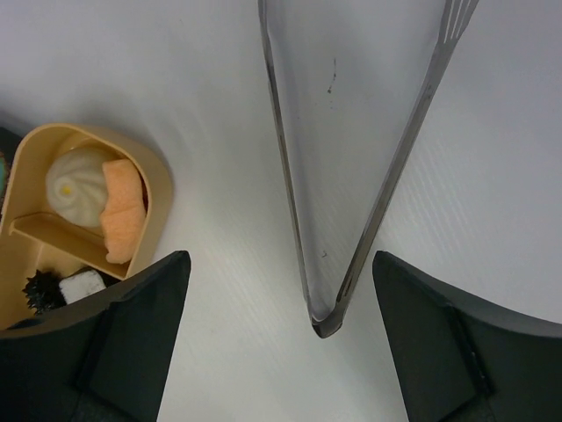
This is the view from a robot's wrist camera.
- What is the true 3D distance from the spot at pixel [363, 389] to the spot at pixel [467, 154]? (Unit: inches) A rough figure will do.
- 8 in
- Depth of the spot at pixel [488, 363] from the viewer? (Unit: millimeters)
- 67 mm
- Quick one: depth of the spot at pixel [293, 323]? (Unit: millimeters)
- 283 mm
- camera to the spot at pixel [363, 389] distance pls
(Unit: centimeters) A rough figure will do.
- 29 cm
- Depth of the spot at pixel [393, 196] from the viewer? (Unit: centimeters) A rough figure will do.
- 25 cm
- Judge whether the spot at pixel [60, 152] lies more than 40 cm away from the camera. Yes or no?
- No
